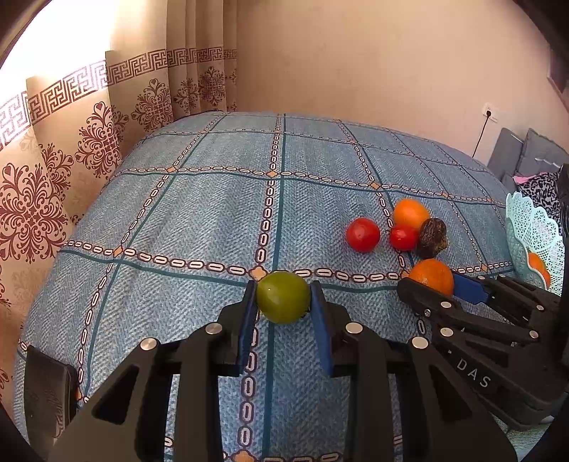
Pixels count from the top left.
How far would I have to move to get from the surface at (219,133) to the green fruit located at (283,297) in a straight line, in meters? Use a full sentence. The distance separating the surface at (219,133) and the green fruit located at (283,297) is roughly 0.310 m.
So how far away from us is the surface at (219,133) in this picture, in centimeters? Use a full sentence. The estimated depth of the surface at (219,133) from the camera is 32.3 cm.
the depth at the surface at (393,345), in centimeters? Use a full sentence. Seen from the camera, the surface at (393,345) lies at a depth of 7.0 cm.
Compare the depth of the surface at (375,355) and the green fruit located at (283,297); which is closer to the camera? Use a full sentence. For the surface at (375,355) versus the green fruit located at (283,297), closer to the camera is the surface at (375,355).
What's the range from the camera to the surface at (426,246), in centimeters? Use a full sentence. The distance from the camera to the surface at (426,246) is 16.4 cm.
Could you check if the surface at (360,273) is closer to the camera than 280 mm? yes
